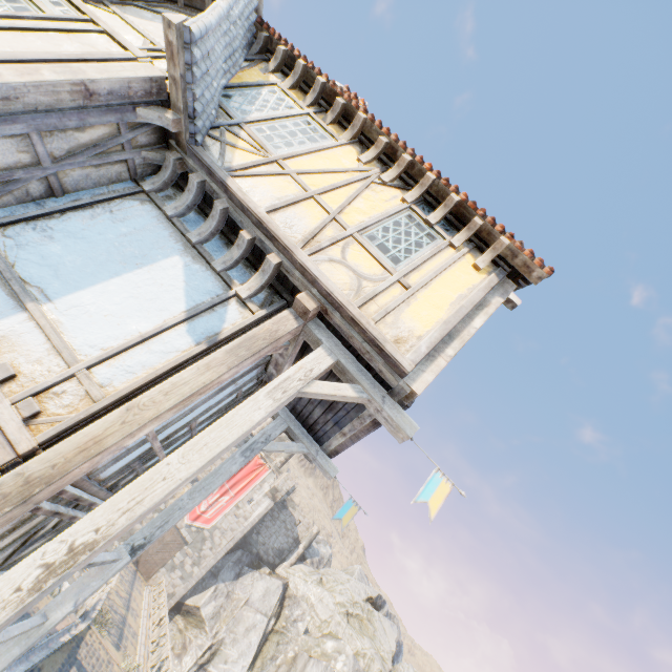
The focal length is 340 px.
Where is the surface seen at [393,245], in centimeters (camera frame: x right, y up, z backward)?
(80, 128, -473)

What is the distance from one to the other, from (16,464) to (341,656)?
3675 cm

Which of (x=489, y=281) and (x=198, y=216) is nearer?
(x=198, y=216)

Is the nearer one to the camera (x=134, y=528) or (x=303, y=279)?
(x=303, y=279)

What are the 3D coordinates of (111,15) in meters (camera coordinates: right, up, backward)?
(-3.38, 4.83, -5.06)

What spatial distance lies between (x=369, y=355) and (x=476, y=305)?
1865 mm

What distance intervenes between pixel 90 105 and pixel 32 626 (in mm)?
5659

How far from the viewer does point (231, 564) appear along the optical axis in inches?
1310

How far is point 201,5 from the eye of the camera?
5.96m

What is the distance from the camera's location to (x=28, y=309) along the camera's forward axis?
3.25 m

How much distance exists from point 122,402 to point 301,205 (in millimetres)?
3151

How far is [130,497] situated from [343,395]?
214 centimetres

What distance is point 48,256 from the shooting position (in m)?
3.62

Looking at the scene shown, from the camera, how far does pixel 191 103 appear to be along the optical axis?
13.0ft

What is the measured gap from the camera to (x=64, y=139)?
370 cm

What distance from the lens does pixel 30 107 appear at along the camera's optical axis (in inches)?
132

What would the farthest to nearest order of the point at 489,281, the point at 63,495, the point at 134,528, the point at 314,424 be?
the point at 134,528 > the point at 314,424 > the point at 489,281 > the point at 63,495

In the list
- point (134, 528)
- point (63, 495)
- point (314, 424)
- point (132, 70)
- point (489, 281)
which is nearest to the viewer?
point (63, 495)

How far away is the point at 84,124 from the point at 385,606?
5225 cm

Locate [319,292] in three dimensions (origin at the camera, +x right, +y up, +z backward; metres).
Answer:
(-0.19, 0.51, -3.97)

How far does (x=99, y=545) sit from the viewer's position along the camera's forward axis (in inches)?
96.5

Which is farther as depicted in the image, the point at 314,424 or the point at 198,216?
the point at 314,424

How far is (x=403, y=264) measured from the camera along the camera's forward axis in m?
4.59
